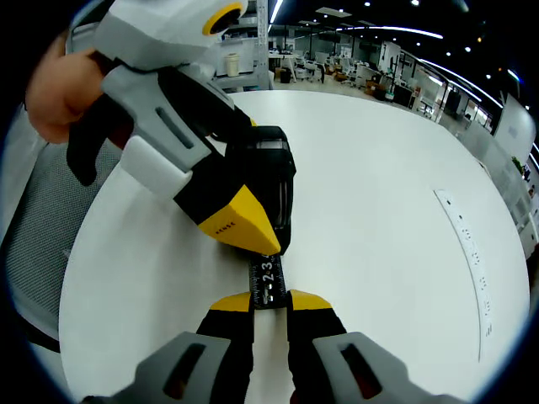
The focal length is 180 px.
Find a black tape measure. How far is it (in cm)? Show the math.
Location: (266, 279)
Edge pixels: (249, 283), (284, 280)
Span in pixels = √((284 - 249)² + (283 - 280)²) = 35 px
Physical span ≈ 2.4 cm
Distance = focal length · physical span / span in pixels = 180 · 2.4 / 35 = 12.3 cm
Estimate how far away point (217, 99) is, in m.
0.120
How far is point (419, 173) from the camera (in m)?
0.226
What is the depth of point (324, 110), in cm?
36.1
